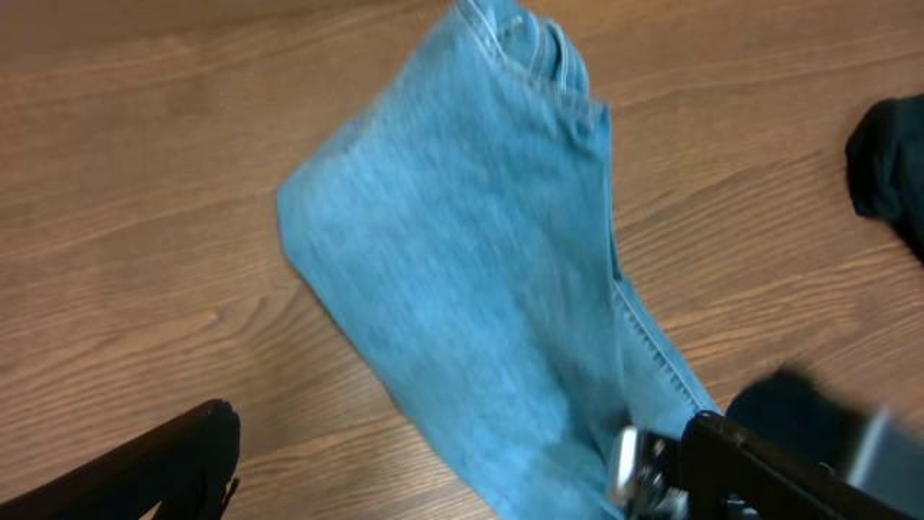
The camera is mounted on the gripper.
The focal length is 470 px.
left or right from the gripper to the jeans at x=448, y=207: left
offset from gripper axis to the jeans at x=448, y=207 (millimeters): left: 13 and down: 65
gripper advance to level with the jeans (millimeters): 314
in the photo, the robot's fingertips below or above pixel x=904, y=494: above
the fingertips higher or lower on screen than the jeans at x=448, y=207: lower
